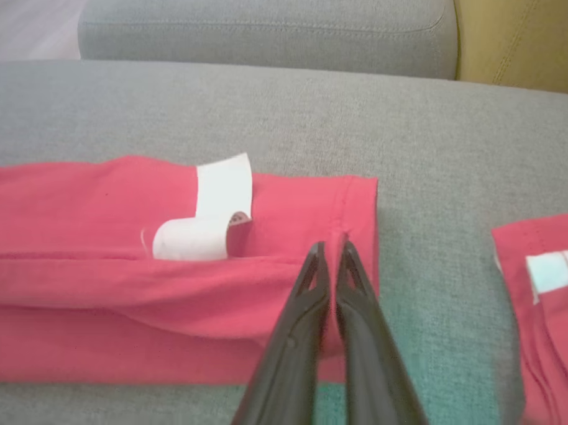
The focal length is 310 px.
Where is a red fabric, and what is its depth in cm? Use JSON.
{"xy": [50, 280], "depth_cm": 11.2}
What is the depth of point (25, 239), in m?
0.13
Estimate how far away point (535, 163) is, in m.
0.20
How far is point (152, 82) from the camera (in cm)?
25.6
